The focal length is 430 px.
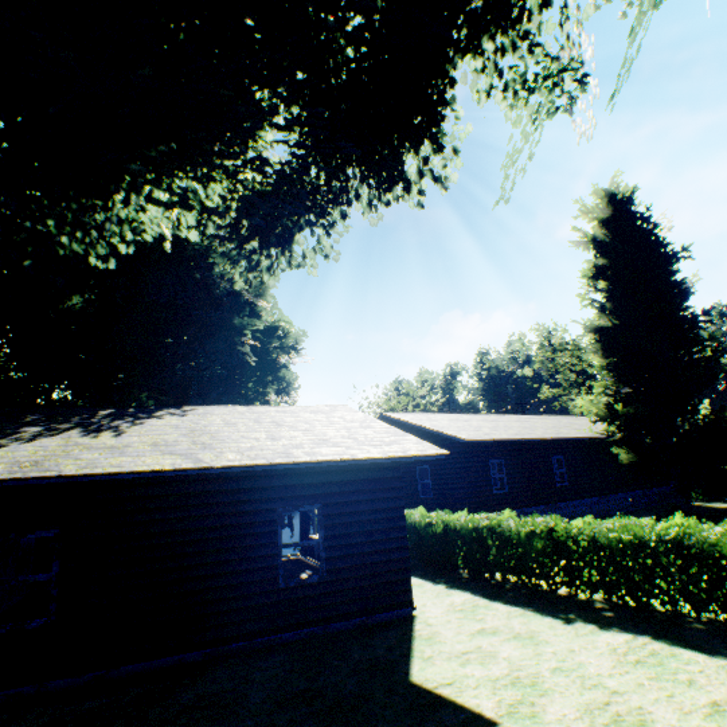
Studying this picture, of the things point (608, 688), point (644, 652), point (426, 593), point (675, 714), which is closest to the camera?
point (675, 714)

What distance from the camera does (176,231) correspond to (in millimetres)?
11494

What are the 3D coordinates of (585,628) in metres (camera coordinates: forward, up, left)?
(8.40, -5.21, -4.35)

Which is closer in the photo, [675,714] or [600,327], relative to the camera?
[675,714]

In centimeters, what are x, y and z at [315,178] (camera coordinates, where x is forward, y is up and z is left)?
(917, 391, 103)

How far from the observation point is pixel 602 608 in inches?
373

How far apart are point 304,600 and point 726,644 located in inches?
300

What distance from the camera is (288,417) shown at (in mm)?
13132

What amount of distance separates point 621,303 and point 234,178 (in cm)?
2574

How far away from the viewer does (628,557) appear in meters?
9.05

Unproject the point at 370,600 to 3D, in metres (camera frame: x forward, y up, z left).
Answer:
(9.58, -5.33, -0.14)

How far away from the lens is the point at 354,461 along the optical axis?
29.6 ft

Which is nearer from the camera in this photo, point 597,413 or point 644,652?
point 644,652

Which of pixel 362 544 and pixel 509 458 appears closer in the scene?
pixel 362 544

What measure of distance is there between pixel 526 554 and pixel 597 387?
17.5 metres

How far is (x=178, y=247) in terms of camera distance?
21004mm

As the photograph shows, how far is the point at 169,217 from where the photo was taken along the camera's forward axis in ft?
36.6

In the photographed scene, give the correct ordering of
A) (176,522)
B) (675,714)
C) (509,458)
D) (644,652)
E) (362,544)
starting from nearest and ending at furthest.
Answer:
(675,714), (644,652), (176,522), (362,544), (509,458)

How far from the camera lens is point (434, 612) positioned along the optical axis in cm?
1004

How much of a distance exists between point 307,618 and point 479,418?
19776mm

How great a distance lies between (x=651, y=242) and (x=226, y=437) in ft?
87.6

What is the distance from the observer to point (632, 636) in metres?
7.86

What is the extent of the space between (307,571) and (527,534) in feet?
26.5
